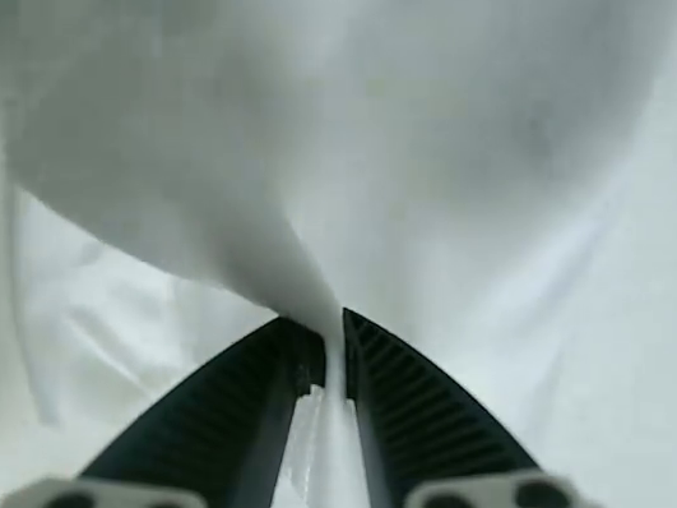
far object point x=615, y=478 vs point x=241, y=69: point x=615, y=478
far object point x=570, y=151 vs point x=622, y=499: point x=622, y=499
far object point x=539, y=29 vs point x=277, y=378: point x=539, y=29
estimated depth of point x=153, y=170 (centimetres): 14.3
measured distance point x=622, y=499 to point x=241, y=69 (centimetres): 19.2
